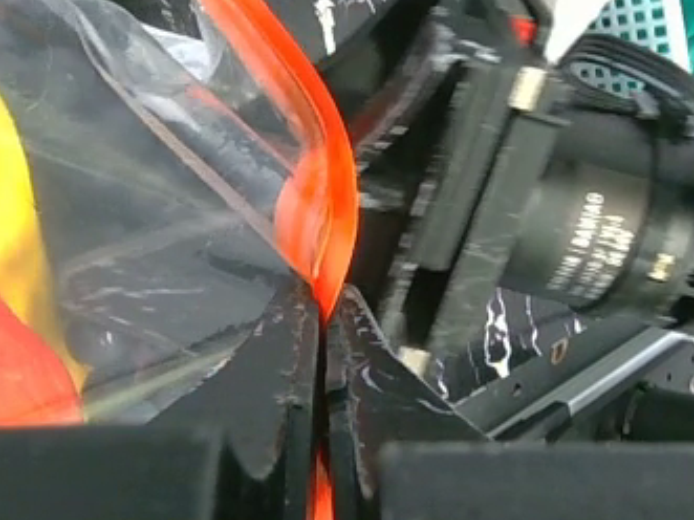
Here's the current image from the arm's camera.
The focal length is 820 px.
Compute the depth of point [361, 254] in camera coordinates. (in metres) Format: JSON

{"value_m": 0.186}

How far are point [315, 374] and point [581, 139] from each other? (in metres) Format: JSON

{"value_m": 0.121}

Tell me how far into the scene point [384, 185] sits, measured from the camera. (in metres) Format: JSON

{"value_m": 0.173}

